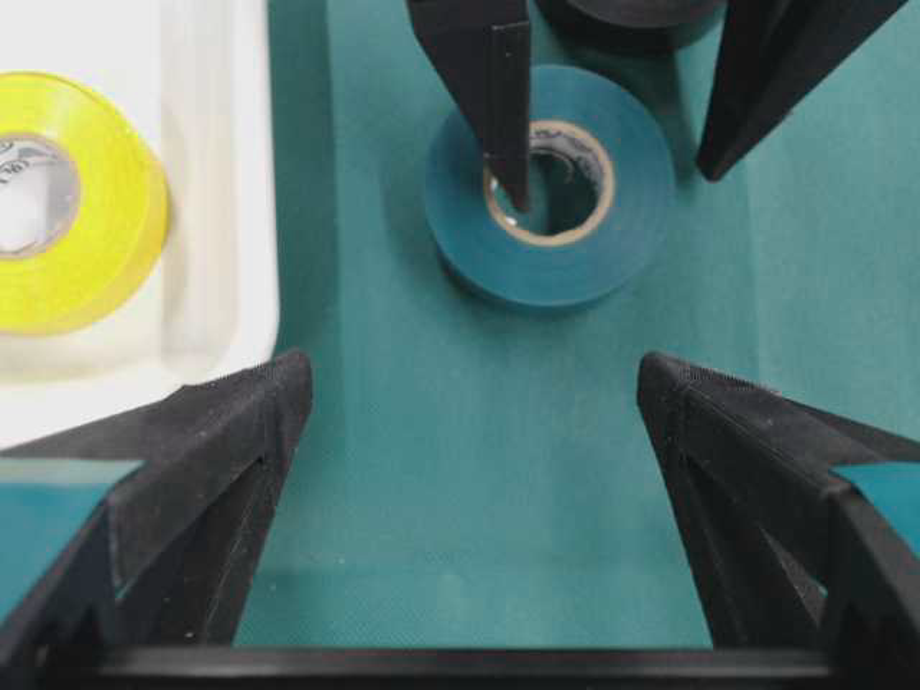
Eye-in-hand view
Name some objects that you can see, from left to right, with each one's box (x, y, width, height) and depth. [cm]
- yellow tape roll: [0, 73, 168, 262], 25.9 cm
- white plastic tray: [0, 0, 279, 448], 28.2 cm
- blue tape roll: [426, 66, 250, 243], 25.5 cm

